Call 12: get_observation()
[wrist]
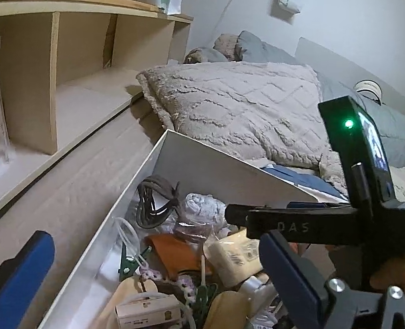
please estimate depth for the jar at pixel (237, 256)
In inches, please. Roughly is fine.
10 inches

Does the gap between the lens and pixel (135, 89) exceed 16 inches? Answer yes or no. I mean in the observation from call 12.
yes

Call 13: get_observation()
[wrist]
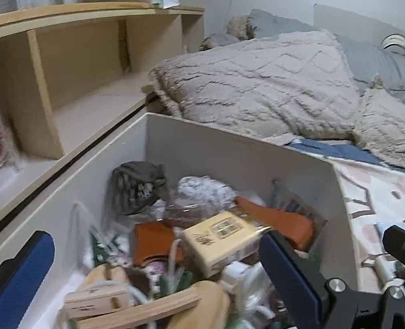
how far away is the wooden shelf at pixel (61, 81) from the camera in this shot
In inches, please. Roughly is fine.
25 inches

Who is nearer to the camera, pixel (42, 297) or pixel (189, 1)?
pixel (42, 297)

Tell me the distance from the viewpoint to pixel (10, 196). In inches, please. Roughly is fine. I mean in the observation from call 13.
12 inches

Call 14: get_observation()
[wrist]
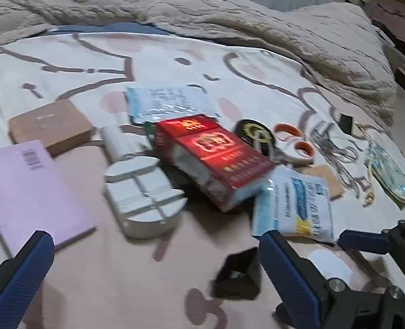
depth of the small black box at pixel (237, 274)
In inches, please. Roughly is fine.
6 inches

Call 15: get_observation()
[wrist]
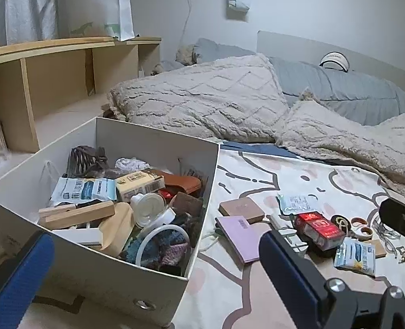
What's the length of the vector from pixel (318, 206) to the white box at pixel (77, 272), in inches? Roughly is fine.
19 inches

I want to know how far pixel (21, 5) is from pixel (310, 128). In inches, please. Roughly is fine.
44 inches

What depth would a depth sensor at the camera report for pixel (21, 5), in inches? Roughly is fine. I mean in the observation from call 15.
23 inches

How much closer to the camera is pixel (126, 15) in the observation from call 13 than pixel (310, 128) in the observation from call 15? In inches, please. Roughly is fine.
9 inches

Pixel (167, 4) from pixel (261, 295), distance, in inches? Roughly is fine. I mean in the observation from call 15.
57 inches

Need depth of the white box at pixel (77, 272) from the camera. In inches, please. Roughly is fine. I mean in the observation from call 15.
9 inches

